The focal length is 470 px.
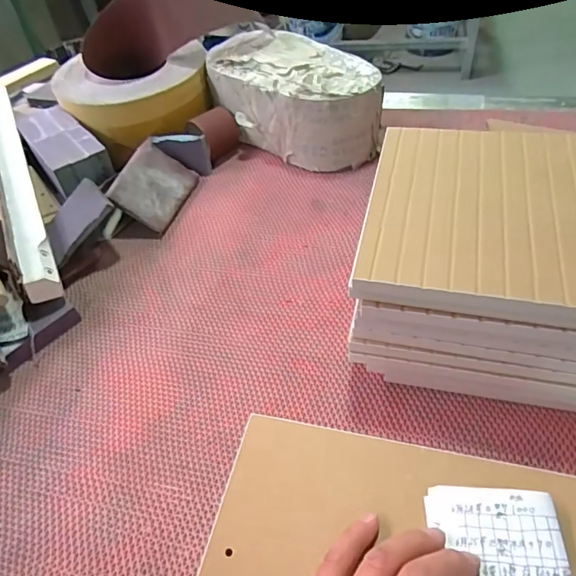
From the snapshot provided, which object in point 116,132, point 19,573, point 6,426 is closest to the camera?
point 19,573

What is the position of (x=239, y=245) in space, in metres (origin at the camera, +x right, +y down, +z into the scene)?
(-0.064, -0.056, 0.631)

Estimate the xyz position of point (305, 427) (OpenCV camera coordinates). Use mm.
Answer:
(13, 104, 353)

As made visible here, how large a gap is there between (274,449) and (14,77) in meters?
0.897

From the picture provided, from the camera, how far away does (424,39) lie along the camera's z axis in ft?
7.077

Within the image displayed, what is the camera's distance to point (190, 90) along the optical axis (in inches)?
28.59

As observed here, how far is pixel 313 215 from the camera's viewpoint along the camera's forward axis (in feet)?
2.116

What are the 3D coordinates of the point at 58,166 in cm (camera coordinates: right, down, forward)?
(-30.1, -15.9, 62.2)

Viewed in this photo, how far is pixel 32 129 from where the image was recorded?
2.259ft

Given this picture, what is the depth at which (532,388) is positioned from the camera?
420mm

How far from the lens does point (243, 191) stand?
2.298 feet

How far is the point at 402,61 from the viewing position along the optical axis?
87.14 inches

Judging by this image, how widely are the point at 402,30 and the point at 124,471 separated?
2458mm

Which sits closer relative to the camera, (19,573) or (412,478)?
(412,478)

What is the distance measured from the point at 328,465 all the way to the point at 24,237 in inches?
17.42

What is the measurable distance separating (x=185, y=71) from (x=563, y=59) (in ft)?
5.673

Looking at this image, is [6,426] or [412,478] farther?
[6,426]

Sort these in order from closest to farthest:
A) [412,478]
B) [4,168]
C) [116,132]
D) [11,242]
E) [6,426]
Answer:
1. [412,478]
2. [6,426]
3. [11,242]
4. [4,168]
5. [116,132]

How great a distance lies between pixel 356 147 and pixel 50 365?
0.494 metres

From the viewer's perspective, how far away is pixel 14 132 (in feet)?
2.285

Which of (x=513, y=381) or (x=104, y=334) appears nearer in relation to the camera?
(x=513, y=381)

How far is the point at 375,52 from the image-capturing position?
218.0cm

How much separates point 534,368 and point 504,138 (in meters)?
0.230
